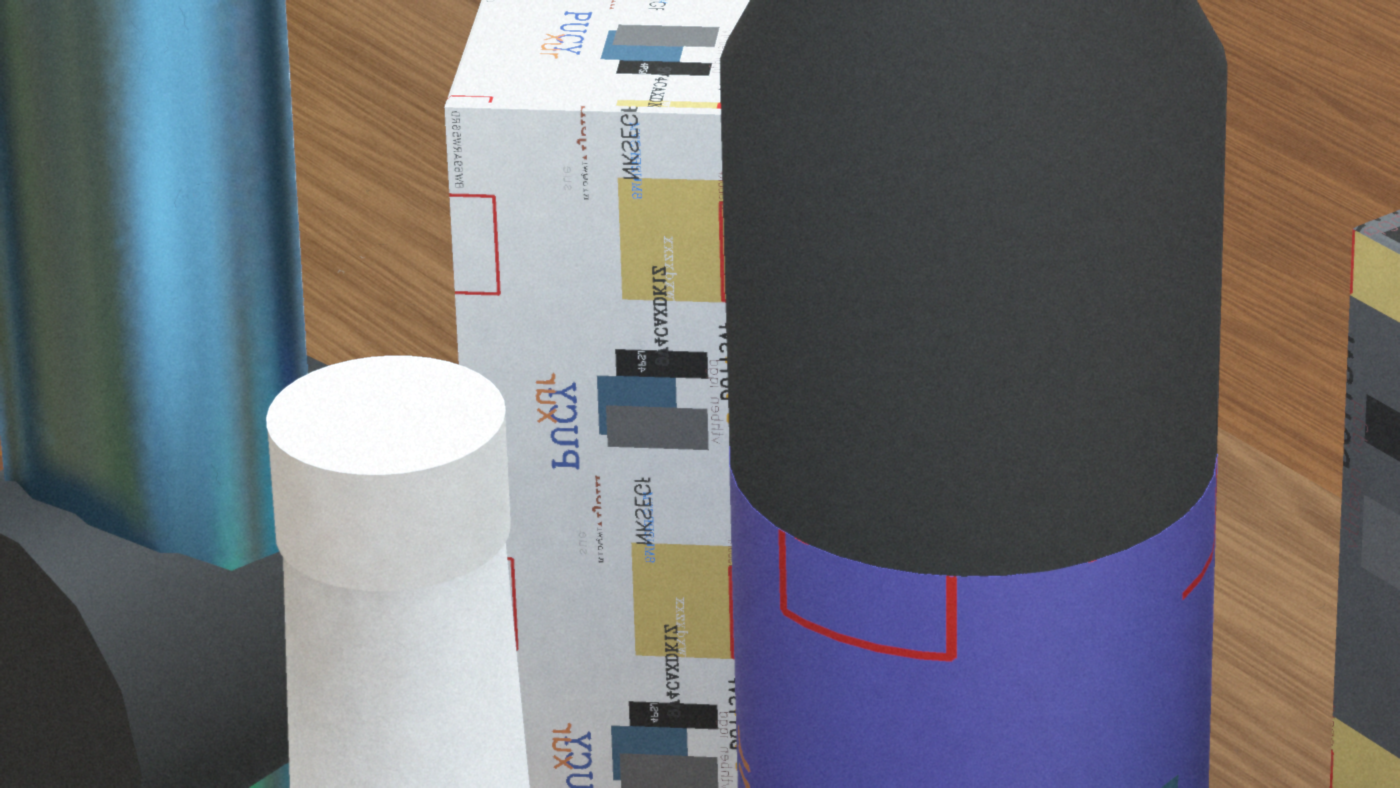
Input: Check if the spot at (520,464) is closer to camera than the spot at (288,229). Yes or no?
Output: no
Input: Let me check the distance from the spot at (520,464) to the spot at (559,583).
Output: 2.9 cm
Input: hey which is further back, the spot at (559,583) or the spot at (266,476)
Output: the spot at (559,583)
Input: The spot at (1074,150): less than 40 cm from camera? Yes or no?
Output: no
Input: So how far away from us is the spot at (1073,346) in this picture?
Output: 88.0 cm
